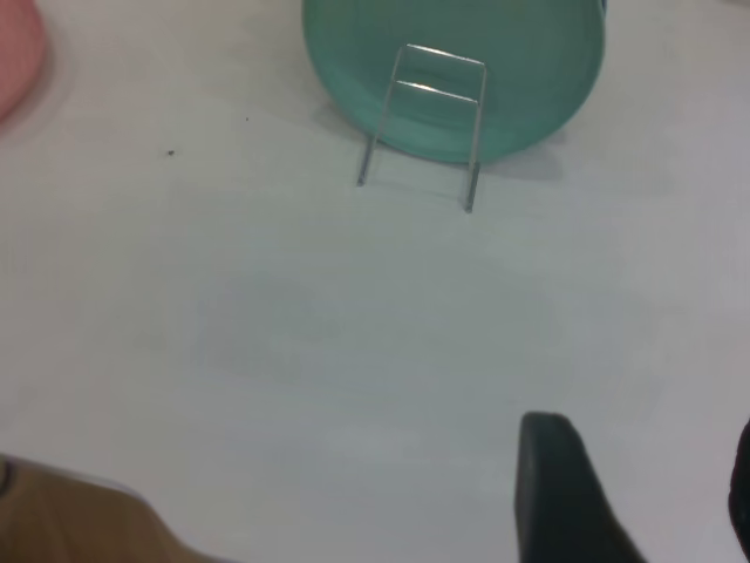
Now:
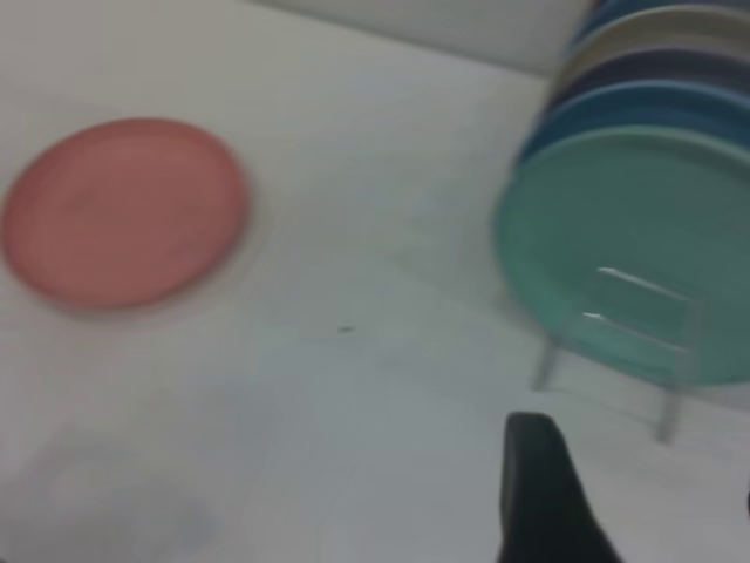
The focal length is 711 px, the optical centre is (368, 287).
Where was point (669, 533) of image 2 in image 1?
[480, 278]
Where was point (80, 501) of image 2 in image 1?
out of view
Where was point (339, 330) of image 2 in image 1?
[165, 154]
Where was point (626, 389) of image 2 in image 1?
[436, 175]
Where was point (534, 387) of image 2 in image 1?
[356, 184]
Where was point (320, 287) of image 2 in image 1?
[139, 118]
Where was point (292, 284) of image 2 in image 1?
[109, 117]
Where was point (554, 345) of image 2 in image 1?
[371, 145]
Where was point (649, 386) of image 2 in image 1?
[455, 170]
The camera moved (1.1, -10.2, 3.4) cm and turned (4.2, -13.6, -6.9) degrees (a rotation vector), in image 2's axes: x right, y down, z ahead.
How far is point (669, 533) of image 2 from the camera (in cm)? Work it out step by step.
Same point in image 1: (480, 278)
Lens distortion: small
Corrected for the turn = (480, 278) rotated by (-4.2, 13.6, 6.9) degrees = (660, 357)
Shift in y = 357 - 533 = -176 px
Pixels from centre = 357 - 287 = 70 px
Depth = (focal length * move down - pixels from centre * move ahead) / shift = (711 * (-10.2) - 70 * 3.4) / (-176) = (-7252.2 - 238) / (-176) = -7490.2 / (-176) = 42.6 cm
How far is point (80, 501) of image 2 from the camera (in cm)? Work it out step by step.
Same point in image 1: out of view, so can't triangulate
Estimated depth: about 47.1 cm
